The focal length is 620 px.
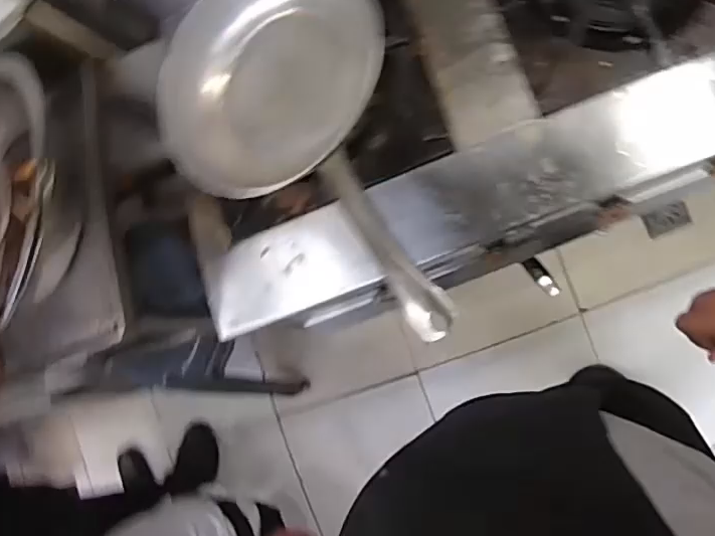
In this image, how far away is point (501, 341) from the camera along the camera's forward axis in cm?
140.0

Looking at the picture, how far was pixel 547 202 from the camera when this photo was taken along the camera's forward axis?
63.7 centimetres

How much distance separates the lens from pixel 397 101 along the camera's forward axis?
692mm

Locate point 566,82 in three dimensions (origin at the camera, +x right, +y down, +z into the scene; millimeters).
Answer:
(218, -198, 609)

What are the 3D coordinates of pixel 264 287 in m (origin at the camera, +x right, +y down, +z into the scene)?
(-0.113, 0.024, 0.749)

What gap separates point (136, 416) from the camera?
174.5 cm

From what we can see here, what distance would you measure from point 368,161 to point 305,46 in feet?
0.59

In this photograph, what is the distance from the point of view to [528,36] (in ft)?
2.26

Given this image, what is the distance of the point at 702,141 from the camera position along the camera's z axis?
0.59 meters

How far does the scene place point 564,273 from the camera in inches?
52.45

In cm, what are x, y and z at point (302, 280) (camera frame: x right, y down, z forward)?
(-6.6, 1.5, 73.2)

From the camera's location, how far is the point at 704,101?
0.58 meters

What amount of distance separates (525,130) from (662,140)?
15.3cm

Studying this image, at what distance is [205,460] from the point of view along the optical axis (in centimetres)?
162.9
